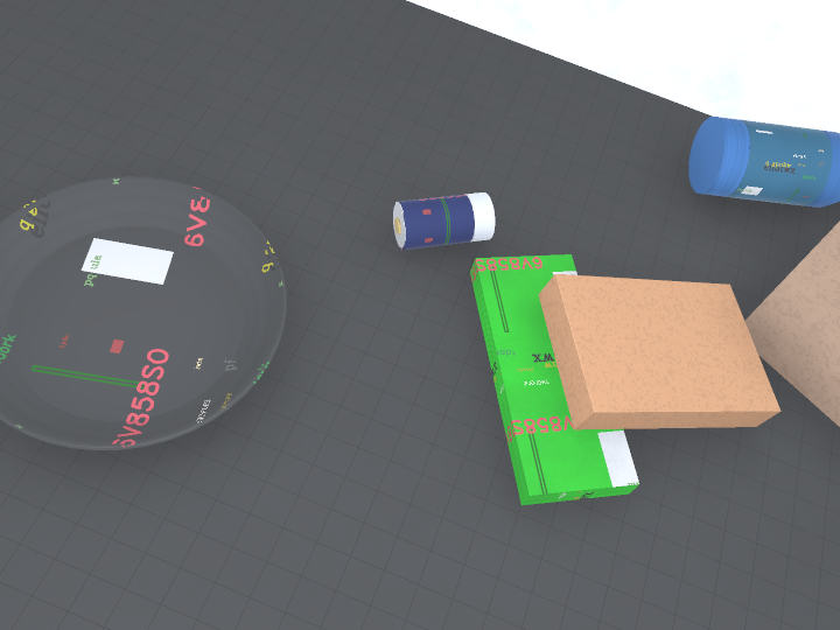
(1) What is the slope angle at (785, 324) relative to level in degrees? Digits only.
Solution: 90
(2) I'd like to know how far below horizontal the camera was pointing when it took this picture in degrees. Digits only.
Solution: 57
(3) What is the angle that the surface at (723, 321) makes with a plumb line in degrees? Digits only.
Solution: 80
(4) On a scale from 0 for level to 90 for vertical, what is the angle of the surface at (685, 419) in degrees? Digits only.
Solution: 90
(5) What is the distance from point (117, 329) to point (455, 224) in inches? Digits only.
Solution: 7.0
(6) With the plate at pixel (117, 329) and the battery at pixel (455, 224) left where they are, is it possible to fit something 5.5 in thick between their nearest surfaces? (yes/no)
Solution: no
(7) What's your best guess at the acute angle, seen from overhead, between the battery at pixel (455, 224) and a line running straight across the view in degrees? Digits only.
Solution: 15
